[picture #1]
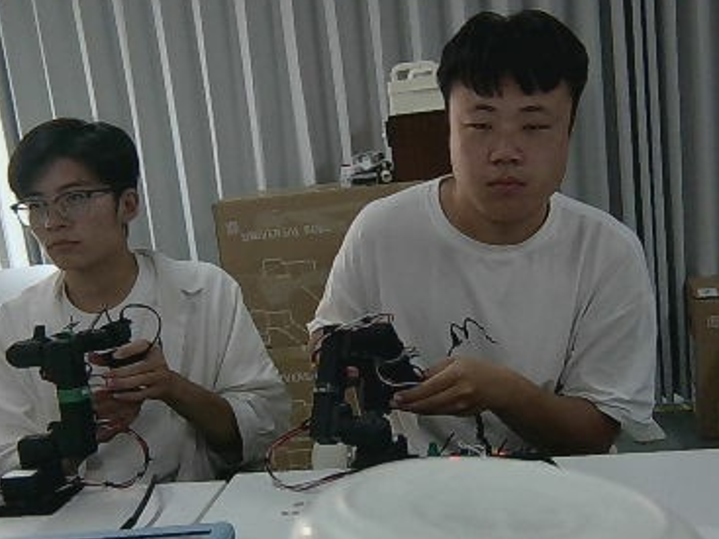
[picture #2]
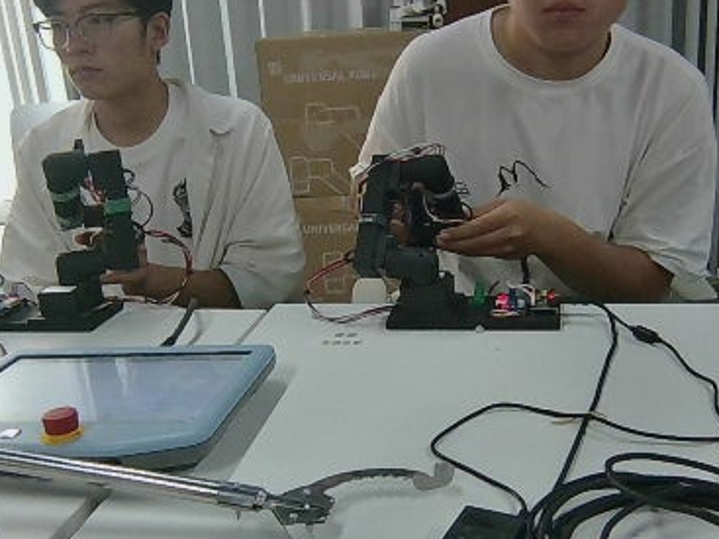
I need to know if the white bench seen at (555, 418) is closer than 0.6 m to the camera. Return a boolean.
False
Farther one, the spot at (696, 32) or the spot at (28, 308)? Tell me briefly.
The spot at (696, 32) is more distant.
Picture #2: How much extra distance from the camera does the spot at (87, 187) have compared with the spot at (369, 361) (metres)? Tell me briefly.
0.19 m farther.
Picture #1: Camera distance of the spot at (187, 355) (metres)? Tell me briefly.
I'd estimate 1.57 m.
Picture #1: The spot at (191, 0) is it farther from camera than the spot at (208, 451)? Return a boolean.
True
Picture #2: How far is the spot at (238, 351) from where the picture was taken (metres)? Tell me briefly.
Around 0.92 m.
